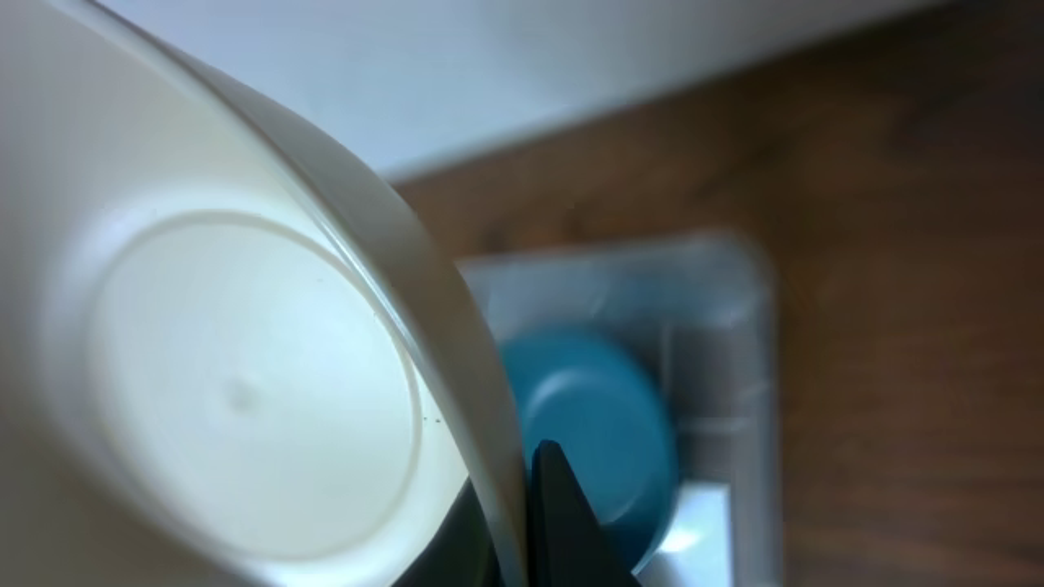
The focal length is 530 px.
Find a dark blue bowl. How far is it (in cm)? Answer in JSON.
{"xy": [589, 401], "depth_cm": 38.7}
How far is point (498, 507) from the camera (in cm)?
6.6
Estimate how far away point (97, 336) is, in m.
0.14
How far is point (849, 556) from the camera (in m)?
0.30
